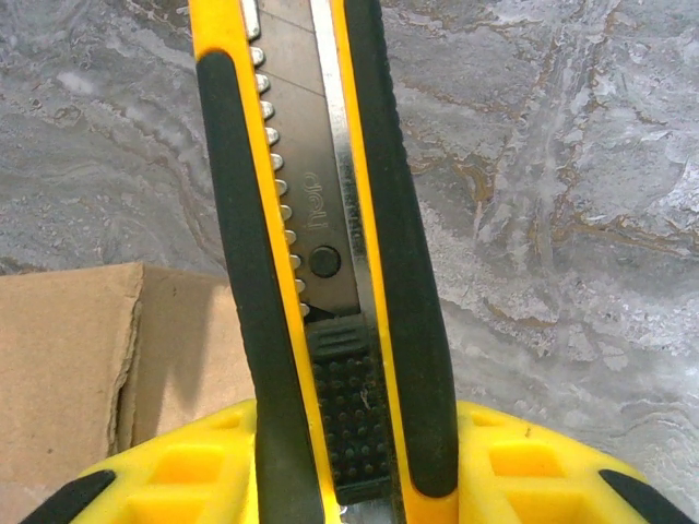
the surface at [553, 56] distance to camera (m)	0.256
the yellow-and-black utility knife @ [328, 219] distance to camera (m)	0.074
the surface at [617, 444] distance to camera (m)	0.218
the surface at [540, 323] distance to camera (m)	0.233
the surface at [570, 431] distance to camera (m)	0.222
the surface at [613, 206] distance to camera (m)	0.237
